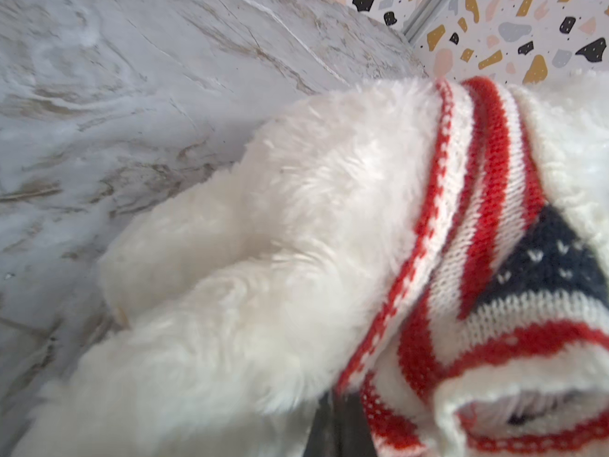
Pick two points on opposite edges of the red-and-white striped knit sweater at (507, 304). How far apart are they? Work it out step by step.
Actual span ≈ 8.0 cm
Endpoints: (339, 382), (604, 260)
Span in pixels = √((604 − 339)² + (382 − 260)²) = 292 px
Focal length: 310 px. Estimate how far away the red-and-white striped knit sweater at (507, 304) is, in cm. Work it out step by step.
Depth = focal length × actual span / span in pixels = 310 × 8.0 / 292 = 8.5 cm
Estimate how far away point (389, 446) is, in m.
0.095
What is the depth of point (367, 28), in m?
0.622
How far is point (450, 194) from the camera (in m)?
0.095
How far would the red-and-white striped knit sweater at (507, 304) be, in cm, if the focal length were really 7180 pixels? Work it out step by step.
Depth = focal length × actual span / span in pixels = 7180 × 8.0 / 292 = 196.7 cm
